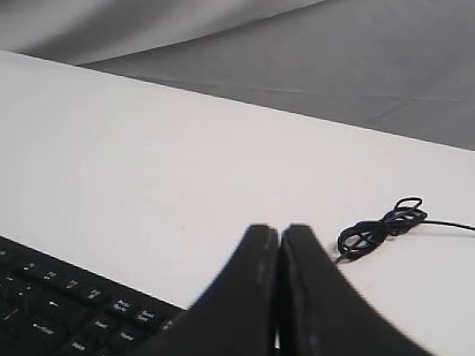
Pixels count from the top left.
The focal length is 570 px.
- Relative to the gripper, how far over to the left or right is the keyboard at x=9, y=325?
a) 6.2 inches to the right
b) 6.2 inches to the left
- b
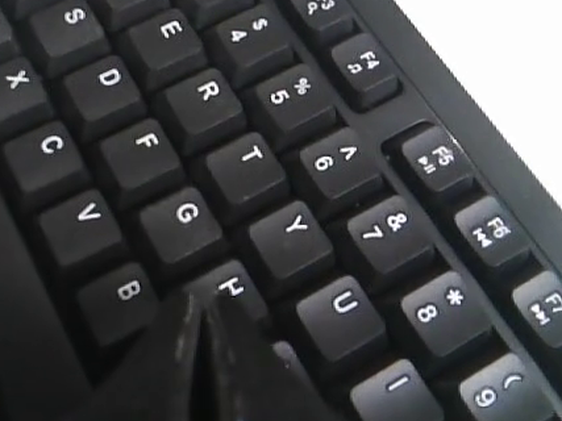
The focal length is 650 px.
- Relative to the gripper, how far over to the left or right is the keyboard at x=71, y=113?
a) 1.1 inches to the left
b) 1.1 inches to the right
- a
